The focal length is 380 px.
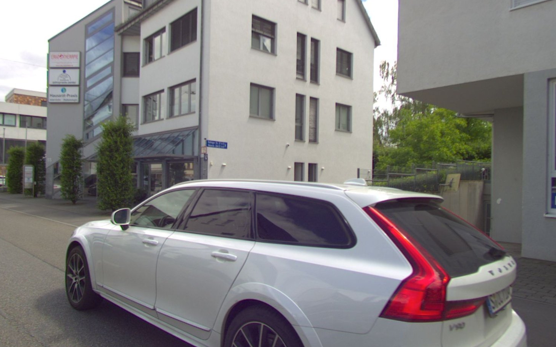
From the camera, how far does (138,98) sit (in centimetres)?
2310

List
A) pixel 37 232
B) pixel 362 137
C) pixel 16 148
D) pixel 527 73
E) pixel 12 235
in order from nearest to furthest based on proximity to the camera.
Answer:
pixel 527 73
pixel 12 235
pixel 37 232
pixel 362 137
pixel 16 148

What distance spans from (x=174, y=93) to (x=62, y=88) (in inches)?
352

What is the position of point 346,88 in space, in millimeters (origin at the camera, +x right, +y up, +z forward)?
(4054, 4974, 23301)

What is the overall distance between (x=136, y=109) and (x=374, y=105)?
52.1ft

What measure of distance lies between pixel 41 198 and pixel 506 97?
27.0 m

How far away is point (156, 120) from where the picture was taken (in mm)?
20001

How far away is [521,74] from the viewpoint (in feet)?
27.6

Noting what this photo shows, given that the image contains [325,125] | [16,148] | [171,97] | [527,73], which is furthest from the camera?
[16,148]

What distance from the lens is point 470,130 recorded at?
125ft

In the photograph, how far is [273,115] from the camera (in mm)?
19148

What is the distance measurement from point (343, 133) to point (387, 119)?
34.1 meters

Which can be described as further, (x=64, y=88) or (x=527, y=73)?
(x=64, y=88)

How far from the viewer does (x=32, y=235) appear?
954 centimetres

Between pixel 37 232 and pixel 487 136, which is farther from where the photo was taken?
pixel 487 136

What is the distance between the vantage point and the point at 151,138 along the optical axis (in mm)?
19487

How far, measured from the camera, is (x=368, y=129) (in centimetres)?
2505

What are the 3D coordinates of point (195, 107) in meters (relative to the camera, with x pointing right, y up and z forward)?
(-3.92, 3.05, 17.51)

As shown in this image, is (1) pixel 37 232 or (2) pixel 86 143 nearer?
(1) pixel 37 232

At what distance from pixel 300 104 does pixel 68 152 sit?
12874mm

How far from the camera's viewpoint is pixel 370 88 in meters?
25.2

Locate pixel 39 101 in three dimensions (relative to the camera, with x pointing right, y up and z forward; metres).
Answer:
(-38.43, 11.29, 57.59)

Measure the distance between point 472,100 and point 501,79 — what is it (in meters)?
2.27
